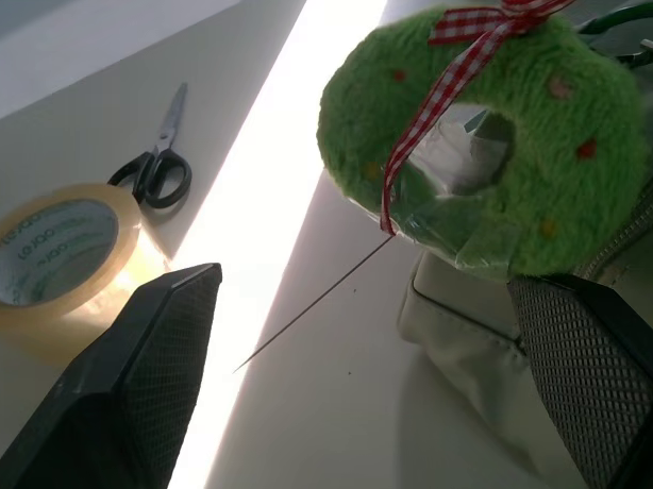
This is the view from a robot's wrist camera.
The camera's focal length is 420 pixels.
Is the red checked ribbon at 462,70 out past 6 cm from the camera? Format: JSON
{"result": true}
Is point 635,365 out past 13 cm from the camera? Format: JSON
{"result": false}
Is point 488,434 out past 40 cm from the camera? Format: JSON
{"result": false}
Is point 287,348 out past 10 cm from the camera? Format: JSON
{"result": true}
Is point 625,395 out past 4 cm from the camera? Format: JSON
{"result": true}
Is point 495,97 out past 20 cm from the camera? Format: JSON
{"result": false}
